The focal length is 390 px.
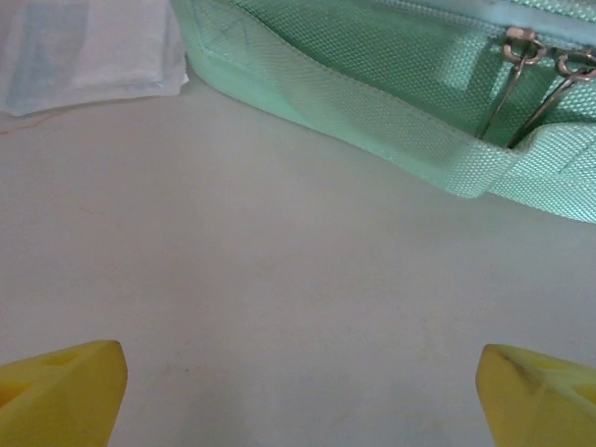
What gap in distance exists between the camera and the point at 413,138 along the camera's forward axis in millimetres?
133

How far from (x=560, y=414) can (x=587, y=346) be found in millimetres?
106

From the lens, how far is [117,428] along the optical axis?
0.143 meters

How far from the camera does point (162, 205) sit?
0.596ft

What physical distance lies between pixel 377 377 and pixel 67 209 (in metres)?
0.159

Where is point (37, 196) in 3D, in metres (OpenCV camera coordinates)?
(-0.127, -0.013, 0.186)

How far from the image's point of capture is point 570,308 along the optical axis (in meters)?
0.154

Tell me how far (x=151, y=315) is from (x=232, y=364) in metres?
0.040

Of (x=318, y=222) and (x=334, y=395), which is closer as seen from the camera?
(x=334, y=395)

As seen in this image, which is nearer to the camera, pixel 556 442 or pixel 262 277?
pixel 556 442

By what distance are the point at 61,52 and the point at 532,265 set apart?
0.889 ft

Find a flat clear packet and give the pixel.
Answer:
[82, 47]

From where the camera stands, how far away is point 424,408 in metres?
0.142

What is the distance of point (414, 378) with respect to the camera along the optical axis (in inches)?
5.74

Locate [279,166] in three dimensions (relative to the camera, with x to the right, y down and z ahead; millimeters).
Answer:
(-9, -28, 188)

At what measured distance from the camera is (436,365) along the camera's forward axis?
14.7 centimetres

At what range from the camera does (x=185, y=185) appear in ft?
0.610

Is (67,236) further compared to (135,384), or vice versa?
(67,236)
